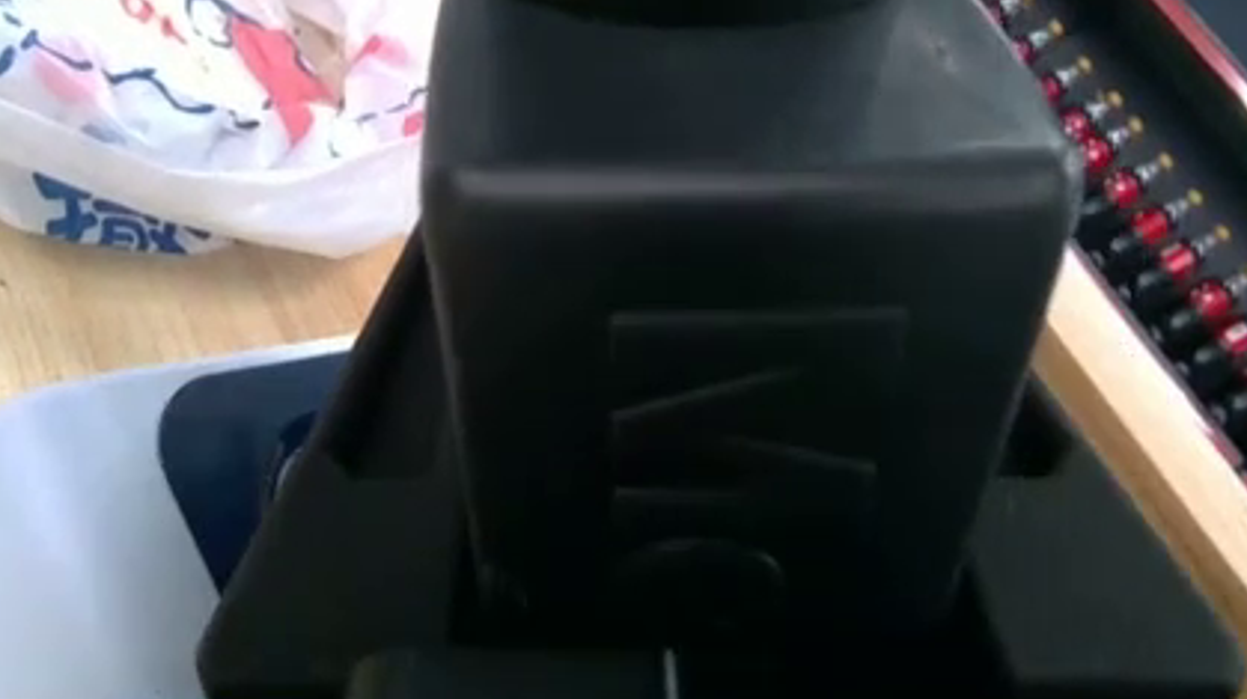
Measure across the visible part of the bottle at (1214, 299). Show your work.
Physical size: about 21.1 cm
Edge pixels: (1167, 347), (1245, 269)
Size in pixels = sqrt((1245 - 1167)^2 + (347 - 269)^2) = 110 px
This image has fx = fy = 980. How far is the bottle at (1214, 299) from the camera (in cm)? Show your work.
Distance from the camera = focal length * physical size / size in pixels = 980 * 21.1 / 110 = 188.0 cm
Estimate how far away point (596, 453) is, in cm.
6.1
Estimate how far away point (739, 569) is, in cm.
6.7
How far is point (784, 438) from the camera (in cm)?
6.0
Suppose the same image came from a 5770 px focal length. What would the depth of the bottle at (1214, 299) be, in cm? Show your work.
Distance from the camera = focal length * physical size / size in pixels = 5770 * 21.1 / 110 = 1106.8 cm
